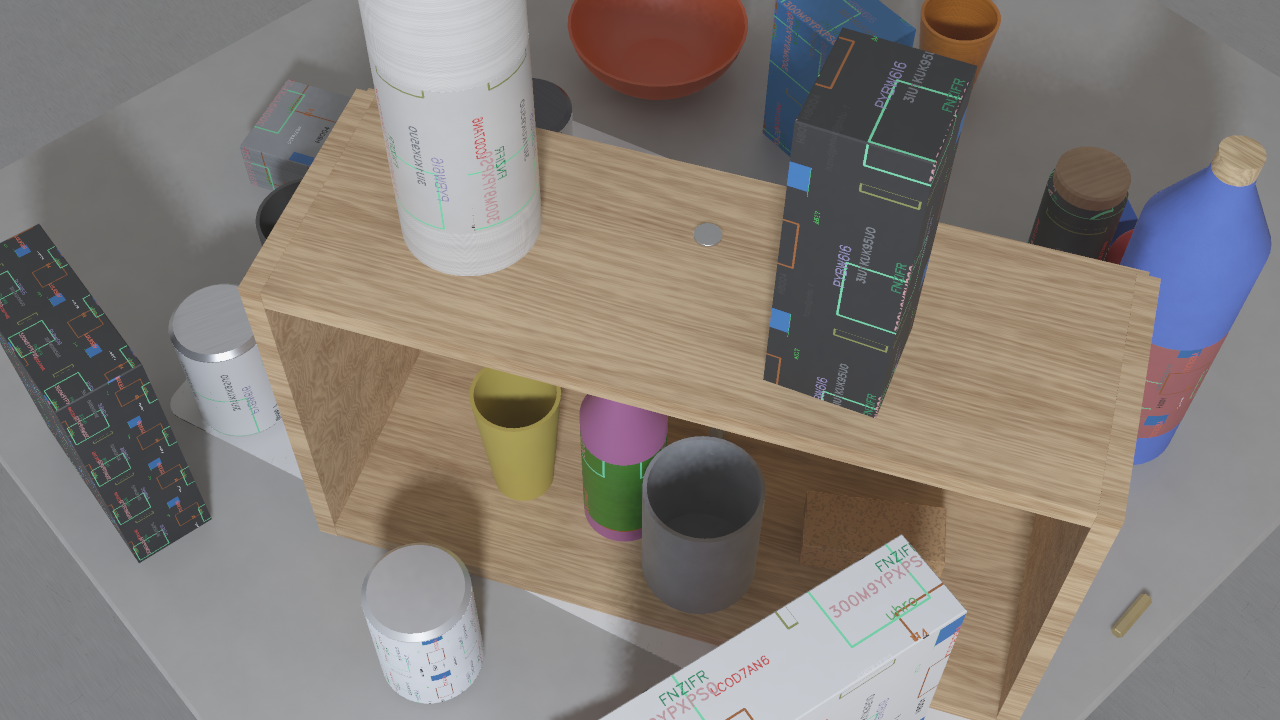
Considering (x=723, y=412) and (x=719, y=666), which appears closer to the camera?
(x=719, y=666)

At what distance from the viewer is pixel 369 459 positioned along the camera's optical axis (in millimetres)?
1191

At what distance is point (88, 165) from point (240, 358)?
1.208 feet

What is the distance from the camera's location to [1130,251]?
106.6cm

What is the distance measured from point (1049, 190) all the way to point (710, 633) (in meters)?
0.448

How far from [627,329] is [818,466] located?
1.086 ft

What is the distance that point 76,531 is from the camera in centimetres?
117.1

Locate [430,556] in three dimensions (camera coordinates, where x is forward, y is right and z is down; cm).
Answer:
(103.6, -14.2, 13.3)

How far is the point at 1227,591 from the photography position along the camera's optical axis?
1968 millimetres

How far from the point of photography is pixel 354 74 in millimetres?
1460

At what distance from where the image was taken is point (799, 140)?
724mm

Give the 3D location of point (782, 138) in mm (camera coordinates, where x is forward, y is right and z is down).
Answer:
(1393, 130, -202)

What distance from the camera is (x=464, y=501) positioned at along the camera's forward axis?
1170 millimetres

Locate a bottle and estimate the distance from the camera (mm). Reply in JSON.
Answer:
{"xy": [617, 463], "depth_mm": 1059}

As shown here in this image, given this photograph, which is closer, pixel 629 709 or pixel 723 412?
pixel 629 709

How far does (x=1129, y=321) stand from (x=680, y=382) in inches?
10.73

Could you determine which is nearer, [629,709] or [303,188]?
[629,709]

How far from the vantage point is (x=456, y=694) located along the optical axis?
1.088 meters
